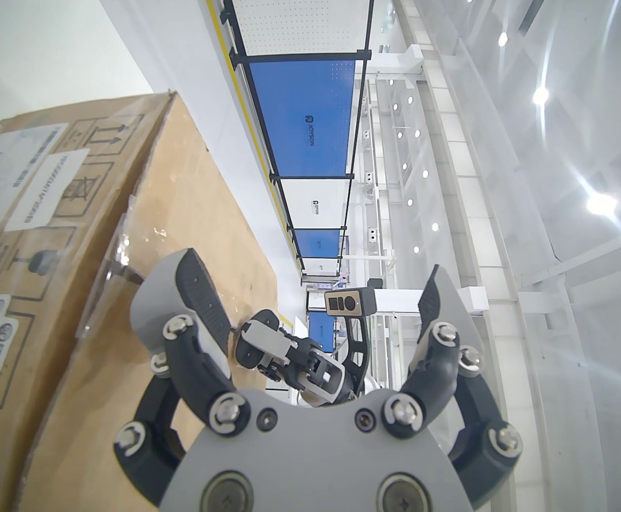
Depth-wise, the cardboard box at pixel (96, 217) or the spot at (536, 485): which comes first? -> cardboard box at pixel (96, 217)
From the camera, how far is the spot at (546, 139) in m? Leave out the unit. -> 3.26
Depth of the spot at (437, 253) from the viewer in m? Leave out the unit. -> 5.44
